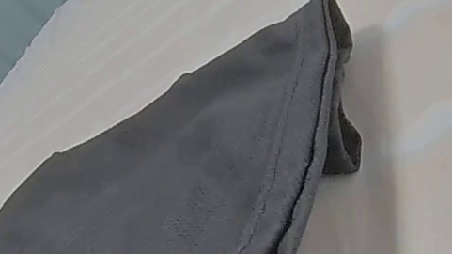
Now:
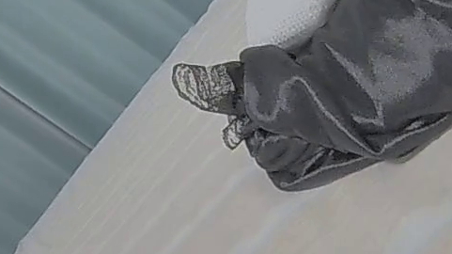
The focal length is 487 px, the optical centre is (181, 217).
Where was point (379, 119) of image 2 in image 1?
out of view
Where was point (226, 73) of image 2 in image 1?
out of view
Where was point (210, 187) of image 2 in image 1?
out of view
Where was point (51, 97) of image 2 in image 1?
out of view
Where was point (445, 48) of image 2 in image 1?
out of view
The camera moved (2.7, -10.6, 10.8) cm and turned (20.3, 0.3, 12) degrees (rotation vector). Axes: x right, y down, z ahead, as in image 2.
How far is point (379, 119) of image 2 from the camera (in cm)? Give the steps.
Match in image 1: out of view, so can't triangulate
Estimated depth ≈ 18.7 cm
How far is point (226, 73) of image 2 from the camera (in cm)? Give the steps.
Match in image 1: out of view, so can't triangulate
Estimated depth ≈ 26.9 cm
